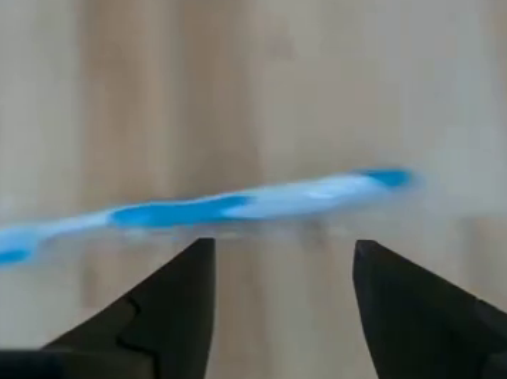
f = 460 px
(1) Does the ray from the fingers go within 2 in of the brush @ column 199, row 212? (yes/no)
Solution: Yes.
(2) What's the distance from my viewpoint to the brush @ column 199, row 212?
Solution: About 7.6 in.
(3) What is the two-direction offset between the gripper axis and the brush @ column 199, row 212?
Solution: Left 1.1 in, down 1.0 in.
